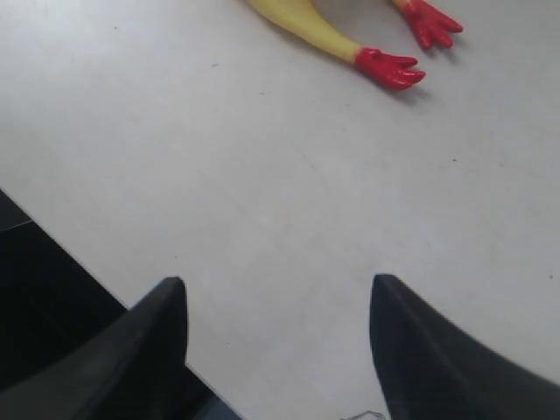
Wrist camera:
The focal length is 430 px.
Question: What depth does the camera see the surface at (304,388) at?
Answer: In camera coordinates, the surface at (304,388) has a depth of 27.3 centimetres.

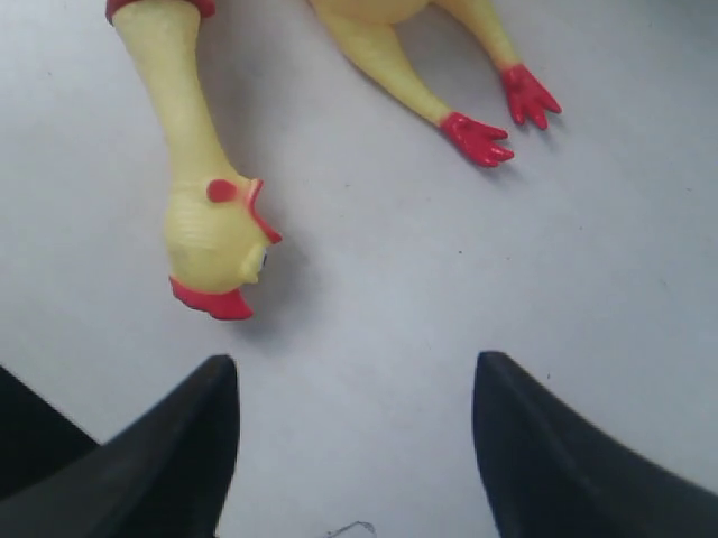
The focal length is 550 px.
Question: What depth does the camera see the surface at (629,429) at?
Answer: In camera coordinates, the surface at (629,429) has a depth of 34.8 centimetres.

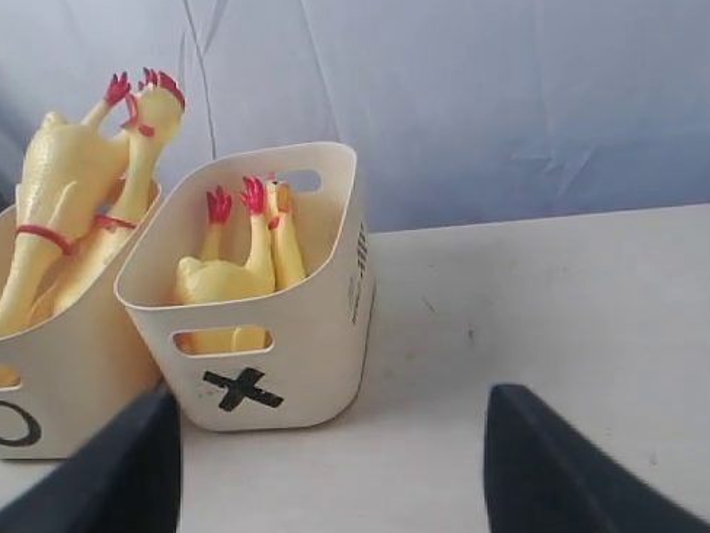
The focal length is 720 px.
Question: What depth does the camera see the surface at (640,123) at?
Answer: In camera coordinates, the surface at (640,123) has a depth of 79.6 centimetres.

